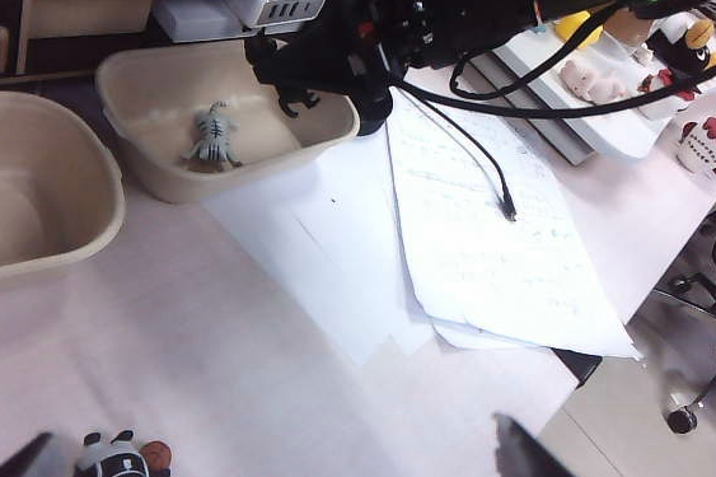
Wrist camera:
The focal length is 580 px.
Measured sideways from the fingers, the position of the black cap located at x=120, y=476 is 8.1 cm left.
Counting only the direction the gripper points, the black cap located at x=120, y=476 is ahead of the jaw tips by 9.4 cm.
